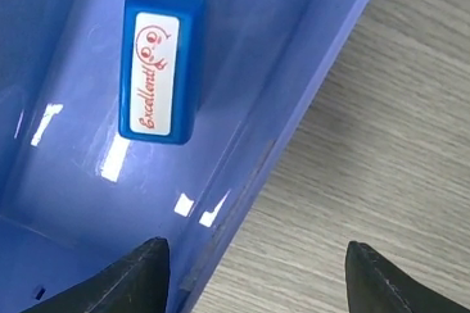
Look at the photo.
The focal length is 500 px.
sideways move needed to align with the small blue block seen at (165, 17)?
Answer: 0.8 inches left.
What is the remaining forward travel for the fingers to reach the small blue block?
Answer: 1.0 inches.
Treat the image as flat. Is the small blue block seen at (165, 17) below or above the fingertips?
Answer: Above.
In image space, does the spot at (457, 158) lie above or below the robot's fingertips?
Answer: Above.
